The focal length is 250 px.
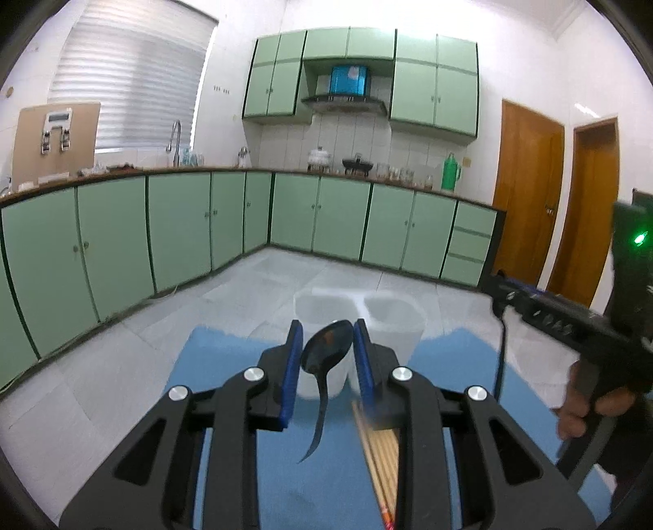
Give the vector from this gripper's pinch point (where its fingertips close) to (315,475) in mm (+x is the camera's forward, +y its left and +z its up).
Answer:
(59, 12, -177)

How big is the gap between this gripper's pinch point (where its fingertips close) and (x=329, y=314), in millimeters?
160

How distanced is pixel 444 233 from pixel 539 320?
205.1cm

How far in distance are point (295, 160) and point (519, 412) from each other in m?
2.94

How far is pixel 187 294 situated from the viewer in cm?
143.2

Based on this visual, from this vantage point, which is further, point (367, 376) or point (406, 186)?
point (406, 186)

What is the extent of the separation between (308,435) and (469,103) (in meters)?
2.44

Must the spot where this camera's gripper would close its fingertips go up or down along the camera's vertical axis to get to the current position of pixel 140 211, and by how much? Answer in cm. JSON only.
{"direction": "up", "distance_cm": 33.5}

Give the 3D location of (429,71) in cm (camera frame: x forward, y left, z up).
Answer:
(157.8, -90.8, 174.7)

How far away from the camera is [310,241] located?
2.38 metres

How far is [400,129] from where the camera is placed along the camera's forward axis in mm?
2161

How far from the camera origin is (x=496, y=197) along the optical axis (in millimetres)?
2139

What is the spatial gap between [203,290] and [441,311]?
1.64m

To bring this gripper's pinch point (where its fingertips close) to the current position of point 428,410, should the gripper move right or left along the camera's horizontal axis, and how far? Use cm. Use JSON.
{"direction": "right", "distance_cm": 3.0}

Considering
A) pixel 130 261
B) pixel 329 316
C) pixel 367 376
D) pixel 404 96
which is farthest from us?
pixel 404 96

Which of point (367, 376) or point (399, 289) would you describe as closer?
point (367, 376)

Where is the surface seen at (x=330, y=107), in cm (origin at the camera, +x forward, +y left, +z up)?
(216.0, -3.1, 161.3)

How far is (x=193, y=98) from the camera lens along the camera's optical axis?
5.236 feet

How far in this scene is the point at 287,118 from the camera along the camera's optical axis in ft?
7.56

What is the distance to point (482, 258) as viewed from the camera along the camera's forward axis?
1883 mm

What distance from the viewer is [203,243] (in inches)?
62.10

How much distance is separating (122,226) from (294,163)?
2142 mm

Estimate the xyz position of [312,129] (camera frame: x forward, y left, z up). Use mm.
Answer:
(2542, 179, 1575)

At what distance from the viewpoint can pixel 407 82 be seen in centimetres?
169.1

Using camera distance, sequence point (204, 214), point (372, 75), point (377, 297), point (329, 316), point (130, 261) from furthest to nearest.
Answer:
point (372, 75) → point (204, 214) → point (130, 261) → point (377, 297) → point (329, 316)

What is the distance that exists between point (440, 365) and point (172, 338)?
116.7 cm

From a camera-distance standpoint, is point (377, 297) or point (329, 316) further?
point (377, 297)
